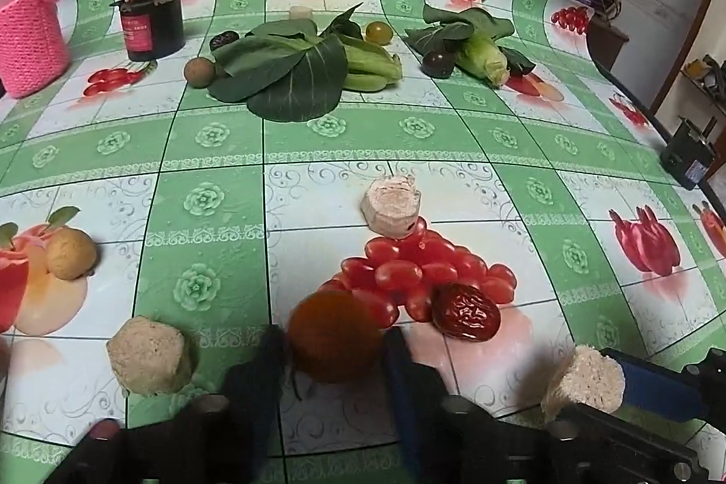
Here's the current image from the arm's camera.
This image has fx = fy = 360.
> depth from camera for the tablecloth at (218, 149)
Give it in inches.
7.5
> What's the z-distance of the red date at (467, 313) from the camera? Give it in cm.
12.8
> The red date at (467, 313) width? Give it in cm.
2.1
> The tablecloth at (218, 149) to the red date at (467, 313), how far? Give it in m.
0.153
